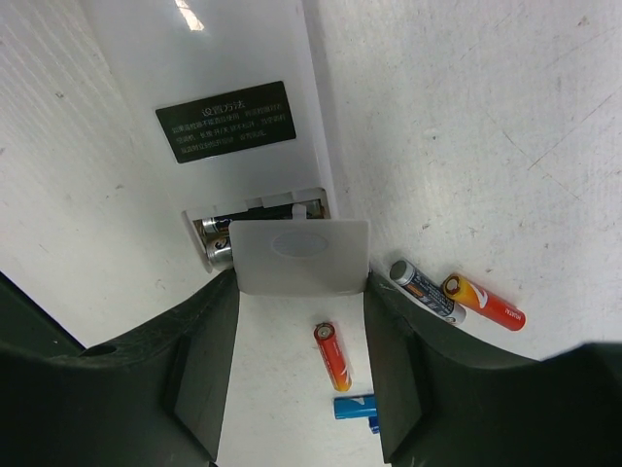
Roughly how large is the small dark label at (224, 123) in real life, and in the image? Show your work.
True size ≈ 3.7 cm
Endpoints: (166, 136), (289, 109)
Size in pixels = √((289 - 166)² + (136 - 109)²) = 126 px
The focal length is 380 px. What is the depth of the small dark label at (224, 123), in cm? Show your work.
Distance = focal length · true size / size in pixels = 380 · 3.7 / 126 = 11.2 cm
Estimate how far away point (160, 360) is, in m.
0.07
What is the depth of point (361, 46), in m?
0.12
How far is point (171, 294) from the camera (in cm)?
17.0
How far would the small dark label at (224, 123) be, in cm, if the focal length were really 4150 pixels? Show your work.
Distance = focal length · true size / size in pixels = 4150 · 3.7 / 126 = 121.9 cm
